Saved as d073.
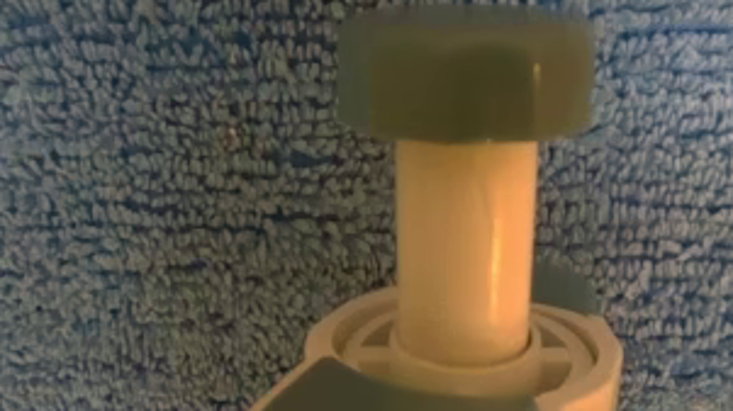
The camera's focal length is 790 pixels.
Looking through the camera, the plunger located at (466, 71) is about 6.4 cm away.
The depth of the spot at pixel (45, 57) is 10.0 cm.
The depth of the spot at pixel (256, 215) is 10.1 cm.
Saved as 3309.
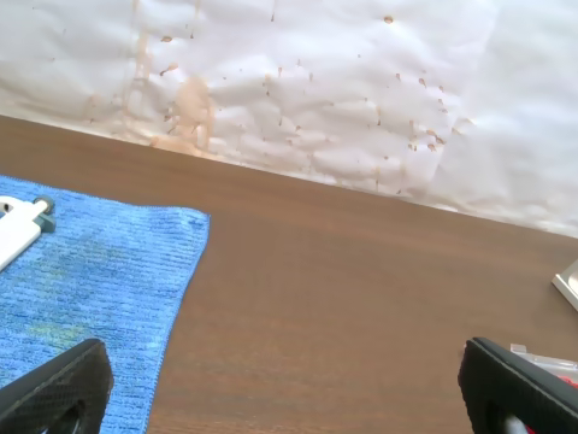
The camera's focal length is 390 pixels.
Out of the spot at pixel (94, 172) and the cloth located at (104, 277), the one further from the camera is the spot at pixel (94, 172).
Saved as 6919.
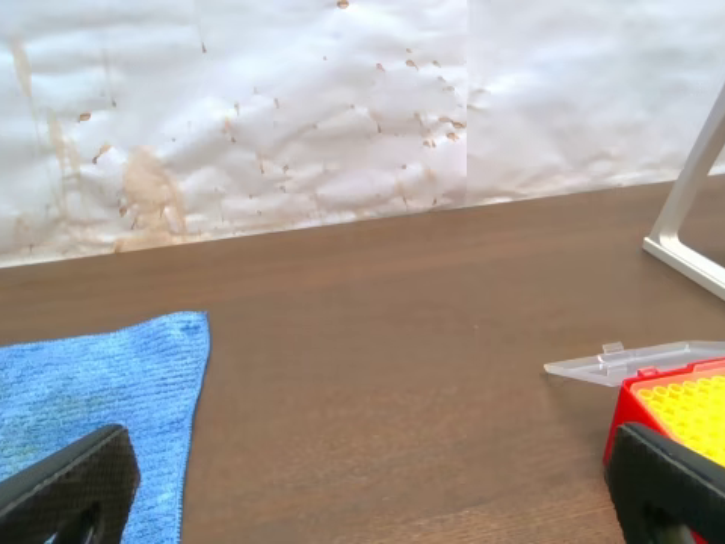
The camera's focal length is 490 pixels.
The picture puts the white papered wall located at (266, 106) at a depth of 54.9 cm.
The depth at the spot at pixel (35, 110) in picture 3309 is 55.4 cm.
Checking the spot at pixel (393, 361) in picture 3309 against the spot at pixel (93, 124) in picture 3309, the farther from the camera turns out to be the spot at pixel (93, 124) in picture 3309.
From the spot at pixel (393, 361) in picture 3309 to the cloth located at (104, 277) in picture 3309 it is 25.8 cm.
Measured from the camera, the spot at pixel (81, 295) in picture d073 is 11.0 cm away.
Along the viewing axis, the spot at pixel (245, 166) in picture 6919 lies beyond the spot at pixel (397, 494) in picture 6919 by 28.9 cm.
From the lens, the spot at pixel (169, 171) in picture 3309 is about 52.7 cm away.
